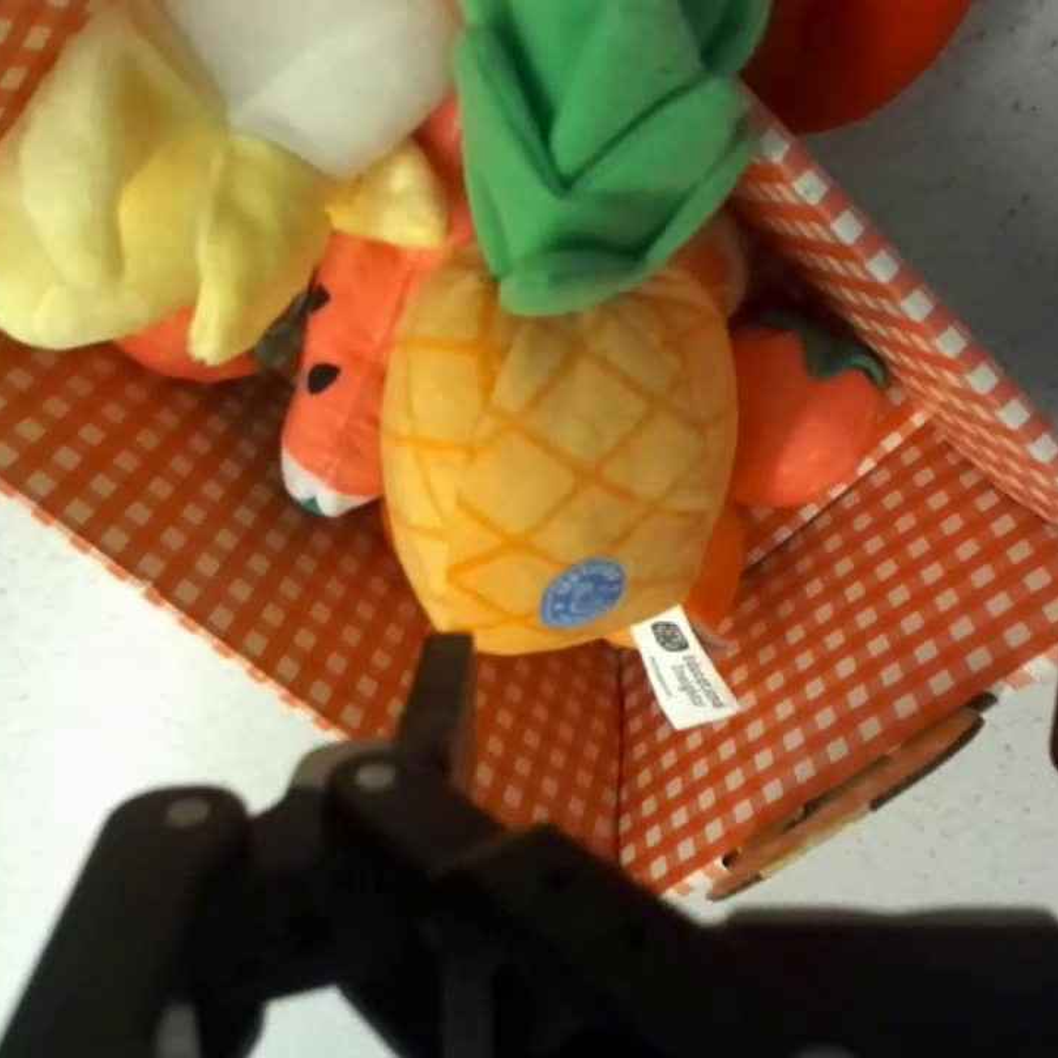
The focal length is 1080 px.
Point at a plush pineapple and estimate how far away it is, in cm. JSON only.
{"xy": [556, 457], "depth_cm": 21.4}
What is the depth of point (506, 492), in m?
0.21
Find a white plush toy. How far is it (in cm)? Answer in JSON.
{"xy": [326, 72], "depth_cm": 20.9}
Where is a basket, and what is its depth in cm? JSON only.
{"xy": [77, 457], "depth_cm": 26.5}
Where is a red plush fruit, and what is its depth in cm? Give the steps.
Location: (798, 420)
Edges: (812, 502), (814, 328)
Apparent size = sqrt((814 - 812)^2 + (502 - 328)^2) = 174 px
True size ≈ 4.5 cm
Depth = focal length * true size / apparent size = 1080 * 4.5 / 174 = 27.9 cm
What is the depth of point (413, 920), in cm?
10.1
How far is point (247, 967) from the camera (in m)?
0.11
